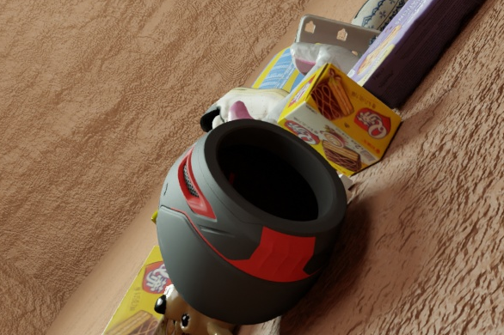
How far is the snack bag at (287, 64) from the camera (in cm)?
135.1
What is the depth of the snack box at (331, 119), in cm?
86.7
